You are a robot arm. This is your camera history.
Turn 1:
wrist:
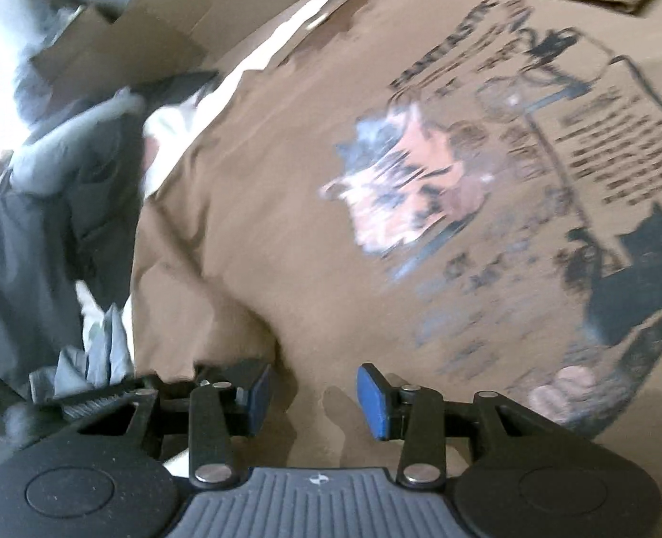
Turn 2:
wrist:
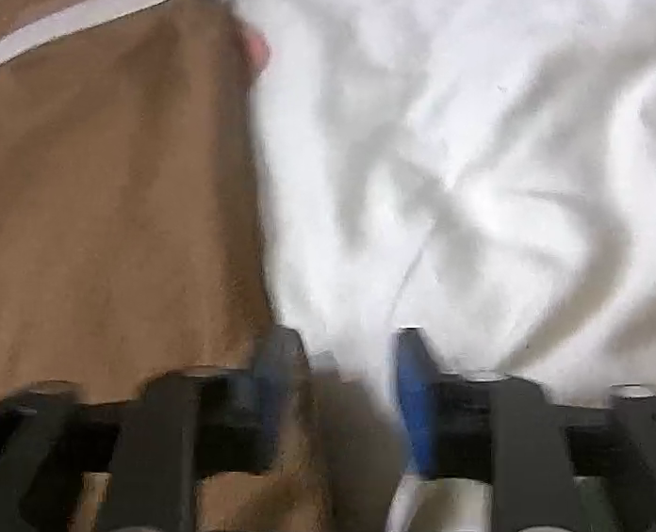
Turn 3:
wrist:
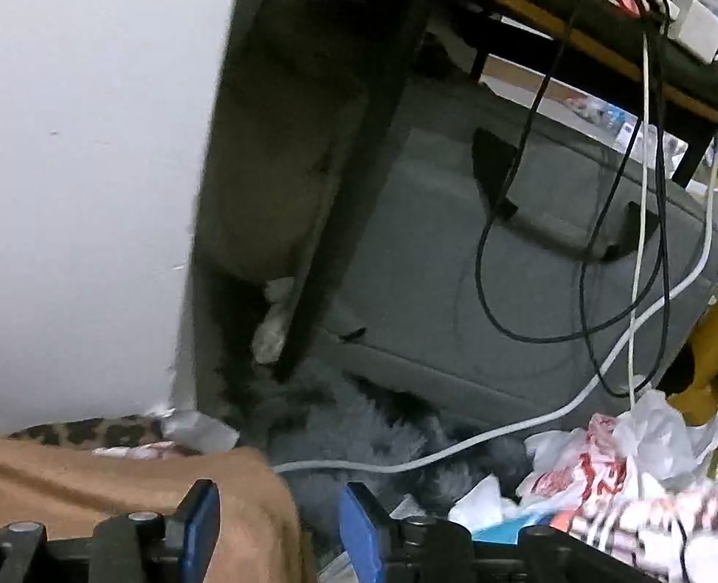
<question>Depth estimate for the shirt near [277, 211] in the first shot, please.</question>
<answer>10.4 inches</answer>
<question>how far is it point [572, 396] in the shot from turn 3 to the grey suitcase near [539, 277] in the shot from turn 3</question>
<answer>5.0 inches</answer>
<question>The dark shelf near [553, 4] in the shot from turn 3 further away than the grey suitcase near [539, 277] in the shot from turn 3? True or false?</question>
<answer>false</answer>
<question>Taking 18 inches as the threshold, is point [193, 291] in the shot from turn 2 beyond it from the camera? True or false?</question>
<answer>false</answer>
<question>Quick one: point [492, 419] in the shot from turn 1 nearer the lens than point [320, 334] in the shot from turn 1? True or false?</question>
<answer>true</answer>
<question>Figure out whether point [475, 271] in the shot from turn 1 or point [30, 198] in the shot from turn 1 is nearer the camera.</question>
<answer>point [475, 271] in the shot from turn 1</answer>
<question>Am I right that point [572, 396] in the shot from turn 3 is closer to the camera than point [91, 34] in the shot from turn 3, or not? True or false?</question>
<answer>false</answer>
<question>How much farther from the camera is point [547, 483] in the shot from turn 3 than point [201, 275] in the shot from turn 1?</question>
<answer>4.2 inches</answer>
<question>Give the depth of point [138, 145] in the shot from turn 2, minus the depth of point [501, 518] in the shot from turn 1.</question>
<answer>8.9 inches</answer>
